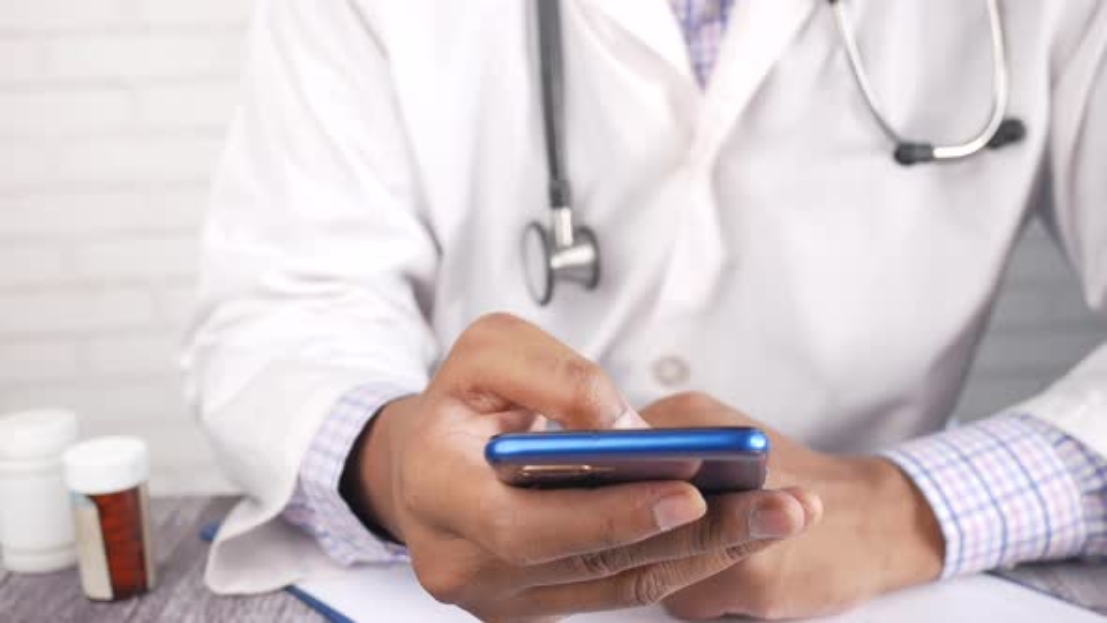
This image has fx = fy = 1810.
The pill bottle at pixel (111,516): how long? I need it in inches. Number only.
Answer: 2.5
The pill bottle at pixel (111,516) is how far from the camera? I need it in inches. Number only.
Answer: 28.5
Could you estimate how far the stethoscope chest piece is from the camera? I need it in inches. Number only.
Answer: 32.2
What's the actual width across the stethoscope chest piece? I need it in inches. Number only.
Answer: 1.5
